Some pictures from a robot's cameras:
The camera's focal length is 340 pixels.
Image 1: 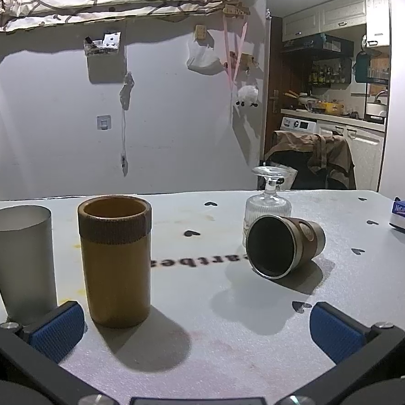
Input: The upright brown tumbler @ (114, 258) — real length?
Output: 139 millimeters
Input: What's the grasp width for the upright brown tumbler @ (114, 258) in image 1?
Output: 68 millimeters
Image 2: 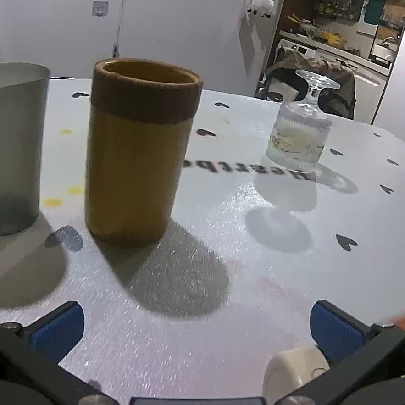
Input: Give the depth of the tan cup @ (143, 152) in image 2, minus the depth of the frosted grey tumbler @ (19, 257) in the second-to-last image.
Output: -94 millimeters
